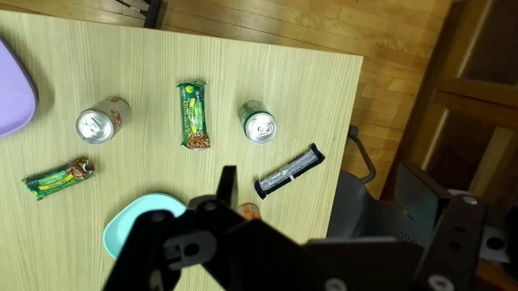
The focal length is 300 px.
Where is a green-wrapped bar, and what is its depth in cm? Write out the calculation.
Position in the image: (193, 115)
Edges: (191, 81), (195, 149)
Size in the image = √((195 − 191)² + (149 − 81)²) = 68 px
True size ≈ 12.7 cm
Depth = focal length × true size / size in the image = 300 × 12.7 / 68 = 56.0 cm
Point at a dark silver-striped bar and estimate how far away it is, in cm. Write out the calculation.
Position in the image: (289, 171)
Edges: (257, 192), (319, 151)
Size in the image = √((319 − 257)² + (192 − 151)²) = 74 px
True size ≈ 15.9 cm
Depth = focal length × true size / size in the image = 300 × 15.9 / 74 = 64.5 cm
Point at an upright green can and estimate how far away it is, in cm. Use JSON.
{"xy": [260, 127], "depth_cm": 48.6}
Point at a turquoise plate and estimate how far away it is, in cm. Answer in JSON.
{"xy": [122, 226], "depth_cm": 62.6}
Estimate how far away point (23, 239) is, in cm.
60.7
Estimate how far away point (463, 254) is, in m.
0.081
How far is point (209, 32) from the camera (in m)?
1.097
